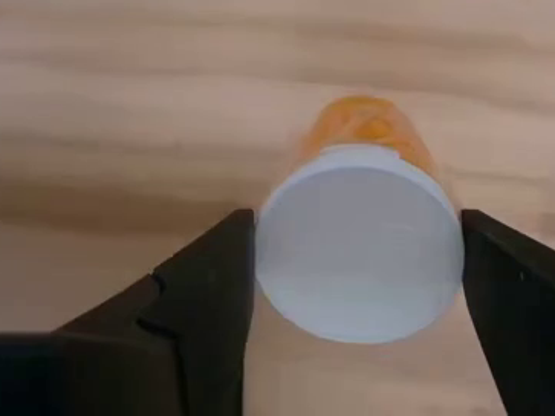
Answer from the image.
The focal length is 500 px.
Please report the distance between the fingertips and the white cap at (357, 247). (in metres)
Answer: 0.004 metres
